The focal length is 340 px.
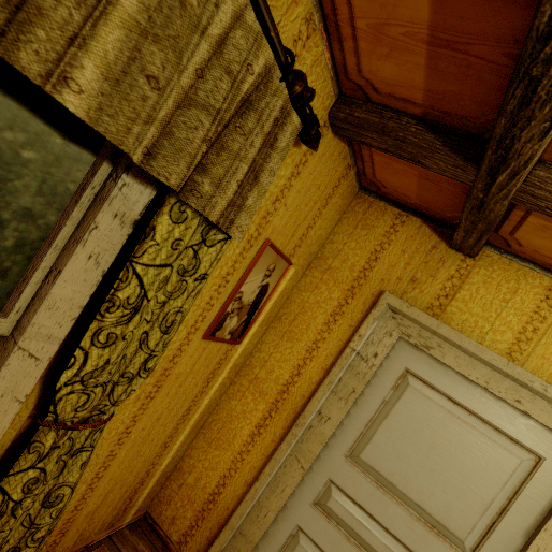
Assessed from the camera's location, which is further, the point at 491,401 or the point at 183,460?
the point at 183,460

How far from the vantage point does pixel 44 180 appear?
0.94 m

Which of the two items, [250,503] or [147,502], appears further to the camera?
[147,502]

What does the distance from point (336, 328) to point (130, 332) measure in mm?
1478

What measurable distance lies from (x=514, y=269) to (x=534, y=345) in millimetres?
447

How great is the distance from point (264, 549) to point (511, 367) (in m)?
1.90

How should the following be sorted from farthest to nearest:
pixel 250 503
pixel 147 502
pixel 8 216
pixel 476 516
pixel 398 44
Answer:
pixel 147 502
pixel 250 503
pixel 476 516
pixel 398 44
pixel 8 216

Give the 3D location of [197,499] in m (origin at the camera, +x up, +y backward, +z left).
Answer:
(-1.60, -2.32, 0.57)

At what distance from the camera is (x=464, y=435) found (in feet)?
6.42

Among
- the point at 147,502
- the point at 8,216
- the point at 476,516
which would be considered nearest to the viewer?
the point at 8,216

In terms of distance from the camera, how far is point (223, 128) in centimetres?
104

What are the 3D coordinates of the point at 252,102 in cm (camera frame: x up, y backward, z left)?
(51, -106, 7)

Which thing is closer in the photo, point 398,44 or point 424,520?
point 398,44

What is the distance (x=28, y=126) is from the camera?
2.81ft

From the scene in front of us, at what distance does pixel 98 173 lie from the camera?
3.31 feet

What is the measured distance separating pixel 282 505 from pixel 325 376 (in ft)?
2.94

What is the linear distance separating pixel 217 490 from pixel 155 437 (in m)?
0.70

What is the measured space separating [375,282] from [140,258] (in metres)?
1.65

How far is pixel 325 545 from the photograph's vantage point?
6.66 feet

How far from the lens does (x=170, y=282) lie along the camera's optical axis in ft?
4.10

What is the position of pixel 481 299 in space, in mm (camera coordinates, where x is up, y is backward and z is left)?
(-146, -2077, -1221)

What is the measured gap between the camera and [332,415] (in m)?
2.18

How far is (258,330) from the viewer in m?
2.37
